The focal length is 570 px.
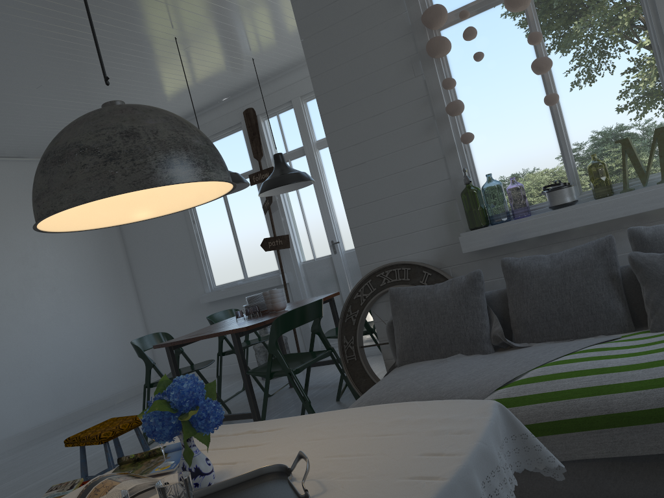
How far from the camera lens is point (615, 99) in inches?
136

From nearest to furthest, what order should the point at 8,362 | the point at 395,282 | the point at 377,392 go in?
1. the point at 377,392
2. the point at 395,282
3. the point at 8,362

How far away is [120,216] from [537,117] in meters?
2.76

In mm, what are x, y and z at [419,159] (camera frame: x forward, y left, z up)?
(4042, -618, 700)

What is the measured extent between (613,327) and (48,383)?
704cm

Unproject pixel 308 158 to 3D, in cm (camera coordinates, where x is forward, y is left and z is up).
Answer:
(719, 30, 126)

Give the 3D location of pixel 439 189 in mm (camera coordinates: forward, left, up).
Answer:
(4000, -747, 485)

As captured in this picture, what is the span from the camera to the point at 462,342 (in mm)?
3327

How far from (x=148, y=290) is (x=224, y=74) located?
3797 millimetres

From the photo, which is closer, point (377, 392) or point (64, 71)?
point (377, 392)

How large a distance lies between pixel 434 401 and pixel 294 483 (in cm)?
63

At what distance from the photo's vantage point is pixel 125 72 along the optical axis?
19.5 feet

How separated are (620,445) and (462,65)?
103 inches

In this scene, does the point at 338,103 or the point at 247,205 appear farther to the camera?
the point at 247,205

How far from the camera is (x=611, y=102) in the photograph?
347 cm

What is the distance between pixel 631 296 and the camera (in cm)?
305

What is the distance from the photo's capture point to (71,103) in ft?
21.1

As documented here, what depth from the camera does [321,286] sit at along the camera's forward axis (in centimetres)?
742

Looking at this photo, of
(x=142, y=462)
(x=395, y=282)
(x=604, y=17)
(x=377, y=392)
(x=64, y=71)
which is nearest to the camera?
(x=142, y=462)

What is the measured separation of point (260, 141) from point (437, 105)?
3.94 m

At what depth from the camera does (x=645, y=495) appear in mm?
2255

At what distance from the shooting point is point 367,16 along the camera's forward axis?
4.08 meters
